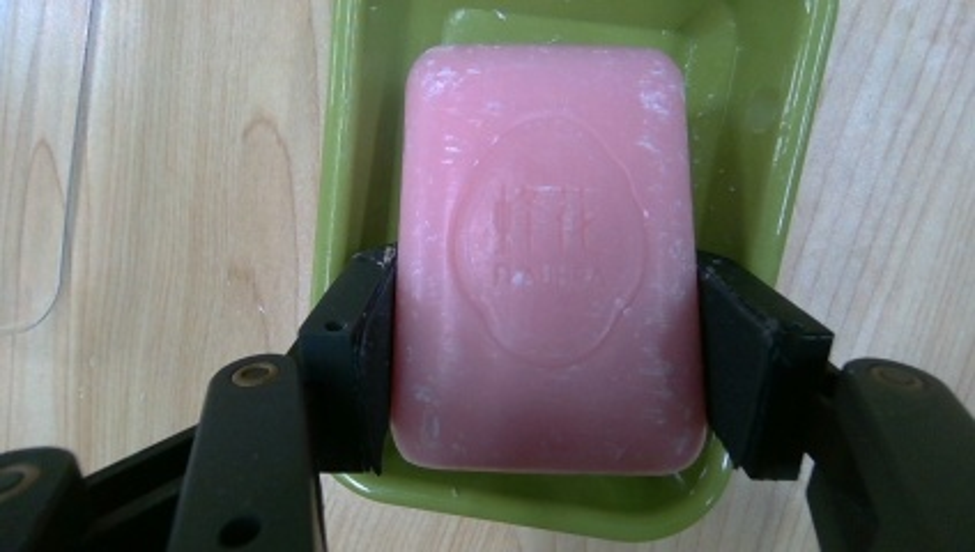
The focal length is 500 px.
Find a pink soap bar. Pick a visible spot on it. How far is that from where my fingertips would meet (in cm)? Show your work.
Where the fingertips would meet: pixel (530, 309), depth ≈ 11.4 cm
Pink soap bar: pixel (546, 359), depth ≈ 7.5 cm
Ahead = object depth - fingertip depth = 7.5 - 11.4 = -3.9 cm
Right of the fingertips ≈ -0.1 cm
Down from the fingertips ≈ 0.5 cm
Distance = sqrt(ahead^2 + right^2 + down^2) = sqrt((-3.9)^2 + (-0.1)^2 + 0.5^2) = 3.9 cm
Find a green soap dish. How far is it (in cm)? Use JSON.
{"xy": [746, 44], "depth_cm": 10.4}
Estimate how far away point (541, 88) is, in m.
0.08
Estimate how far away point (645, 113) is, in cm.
7.6
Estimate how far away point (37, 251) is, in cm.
14.5
